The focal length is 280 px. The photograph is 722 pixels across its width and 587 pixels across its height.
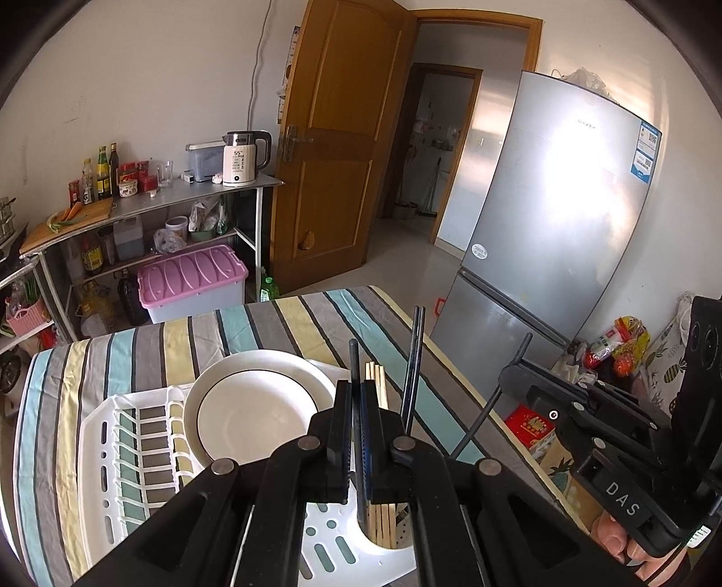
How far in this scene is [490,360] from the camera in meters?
0.953

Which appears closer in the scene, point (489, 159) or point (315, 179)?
point (315, 179)

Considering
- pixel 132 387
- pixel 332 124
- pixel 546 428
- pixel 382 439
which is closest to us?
pixel 382 439

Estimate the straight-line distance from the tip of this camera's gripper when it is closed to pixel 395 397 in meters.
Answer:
0.261

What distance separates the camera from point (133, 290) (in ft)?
3.565

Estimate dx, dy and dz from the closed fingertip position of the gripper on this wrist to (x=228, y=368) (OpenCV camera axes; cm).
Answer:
(-13.5, 2.0, 13.4)

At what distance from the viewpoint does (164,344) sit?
1.150 ft

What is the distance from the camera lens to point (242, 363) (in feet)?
0.899

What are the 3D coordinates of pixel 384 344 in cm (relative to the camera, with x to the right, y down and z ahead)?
(4.4, 4.7, 45.4)

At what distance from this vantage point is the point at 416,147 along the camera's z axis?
116.44 inches

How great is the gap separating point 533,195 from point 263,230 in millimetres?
1296

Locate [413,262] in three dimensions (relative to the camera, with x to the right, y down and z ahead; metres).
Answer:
(0.494, -0.479, 2.394)

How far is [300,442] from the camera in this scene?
79 mm

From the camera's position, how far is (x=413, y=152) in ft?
9.716

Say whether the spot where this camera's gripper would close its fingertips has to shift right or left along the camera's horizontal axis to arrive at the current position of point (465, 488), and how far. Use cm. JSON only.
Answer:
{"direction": "right", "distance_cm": 3.1}

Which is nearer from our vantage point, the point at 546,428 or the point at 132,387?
the point at 132,387

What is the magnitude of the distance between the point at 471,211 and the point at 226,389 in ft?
9.108

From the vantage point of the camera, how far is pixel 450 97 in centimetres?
232.1

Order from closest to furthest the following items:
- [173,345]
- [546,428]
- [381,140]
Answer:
[173,345], [546,428], [381,140]

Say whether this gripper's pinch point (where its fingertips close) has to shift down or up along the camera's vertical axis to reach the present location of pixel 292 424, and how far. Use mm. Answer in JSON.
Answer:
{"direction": "down", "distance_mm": 75}

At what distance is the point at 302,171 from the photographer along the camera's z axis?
125.6 cm

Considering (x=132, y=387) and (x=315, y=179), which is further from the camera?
(x=315, y=179)

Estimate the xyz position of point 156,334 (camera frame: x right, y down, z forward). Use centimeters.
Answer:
(-32.2, 3.0, 36.0)

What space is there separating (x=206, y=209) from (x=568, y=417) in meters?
1.479

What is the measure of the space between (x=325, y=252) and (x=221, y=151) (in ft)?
3.021

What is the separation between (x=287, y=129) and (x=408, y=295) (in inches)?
52.98
